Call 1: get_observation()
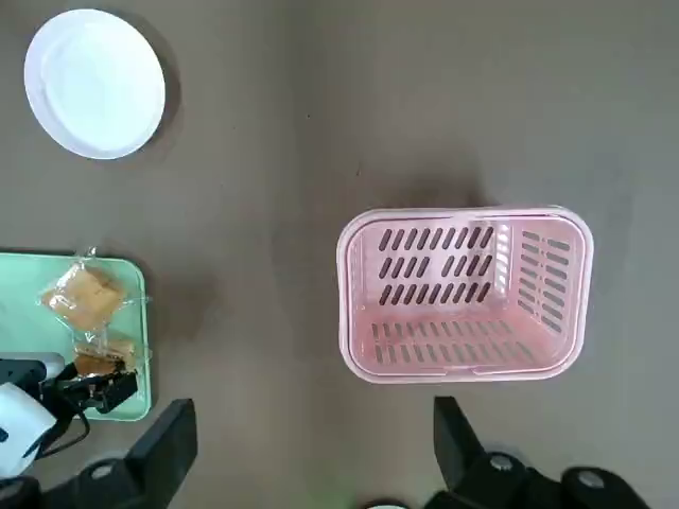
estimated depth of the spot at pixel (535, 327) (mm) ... 535
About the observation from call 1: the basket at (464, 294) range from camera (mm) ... 607
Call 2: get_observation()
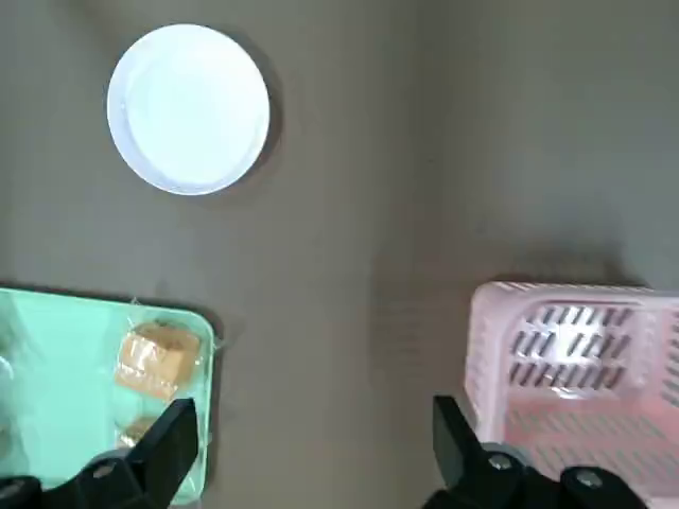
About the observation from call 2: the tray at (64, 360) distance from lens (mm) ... 524
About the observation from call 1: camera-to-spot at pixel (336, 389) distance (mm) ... 645
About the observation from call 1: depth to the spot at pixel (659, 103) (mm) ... 543
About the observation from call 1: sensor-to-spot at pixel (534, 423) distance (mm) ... 653
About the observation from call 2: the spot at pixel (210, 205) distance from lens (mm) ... 491
